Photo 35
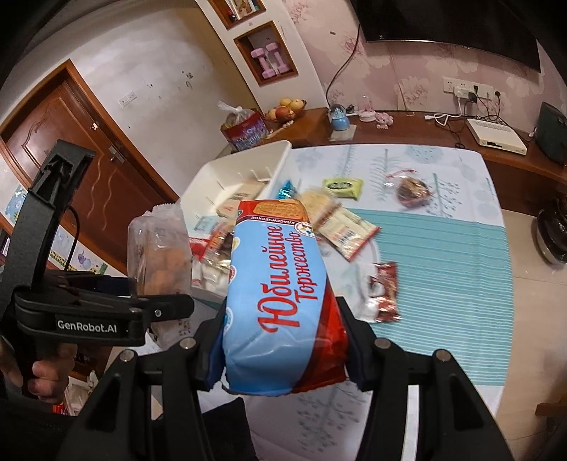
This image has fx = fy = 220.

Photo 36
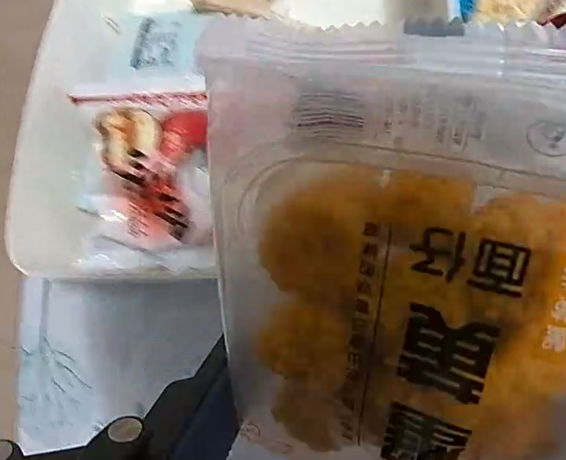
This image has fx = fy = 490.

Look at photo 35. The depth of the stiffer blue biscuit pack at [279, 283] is 0.100m.
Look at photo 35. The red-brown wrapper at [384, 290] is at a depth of 0.236m.
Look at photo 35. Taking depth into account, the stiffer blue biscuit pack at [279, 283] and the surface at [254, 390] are 0.052m apart.
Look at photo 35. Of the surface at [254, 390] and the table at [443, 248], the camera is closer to the surface at [254, 390].
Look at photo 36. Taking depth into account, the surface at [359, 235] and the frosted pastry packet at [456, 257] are 0.014m apart.
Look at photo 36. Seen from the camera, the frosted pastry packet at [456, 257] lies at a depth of 0.065m.
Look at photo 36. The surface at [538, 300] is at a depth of 0.062m.
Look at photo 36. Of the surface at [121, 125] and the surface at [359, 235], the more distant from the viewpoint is the surface at [121, 125].
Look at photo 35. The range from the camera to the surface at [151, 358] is 0.069m.
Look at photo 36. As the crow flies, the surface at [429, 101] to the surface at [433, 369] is 0.042m.
